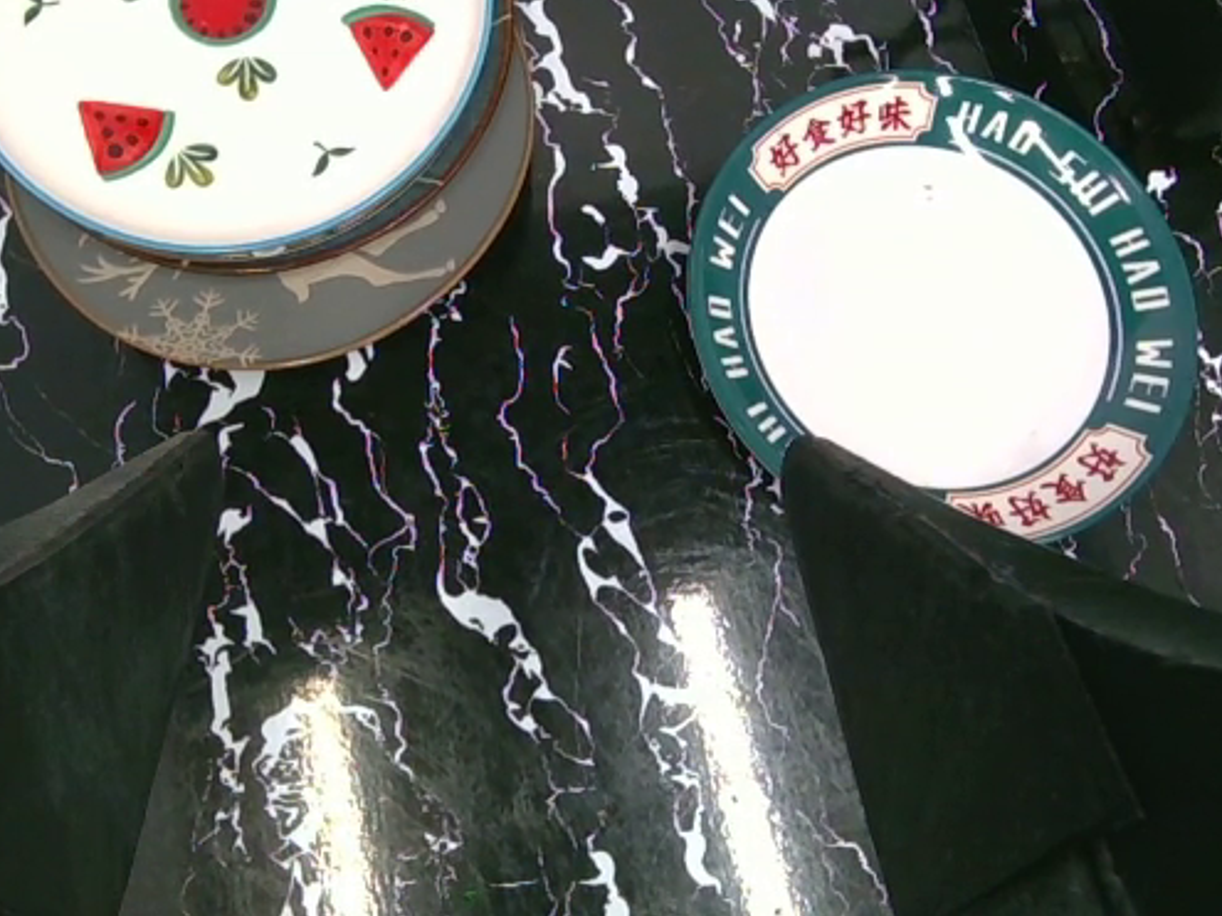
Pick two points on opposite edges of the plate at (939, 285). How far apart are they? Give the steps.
Physical size ≈ 20.0 cm
Edges: (696, 228), (1195, 359)
Size in the image = √((1195 - 696)² + (359 - 228)²) = 516 px
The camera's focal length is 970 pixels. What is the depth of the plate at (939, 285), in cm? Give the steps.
Distance = focal length · physical size / size in the image = 970 · 20.0 / 516 = 37.6 cm
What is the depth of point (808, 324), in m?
0.388
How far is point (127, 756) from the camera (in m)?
0.111
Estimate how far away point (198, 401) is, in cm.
38.7
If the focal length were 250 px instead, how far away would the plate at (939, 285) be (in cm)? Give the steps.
Distance = focal length · physical size / size in the image = 250 · 20.0 / 516 = 9.7 cm
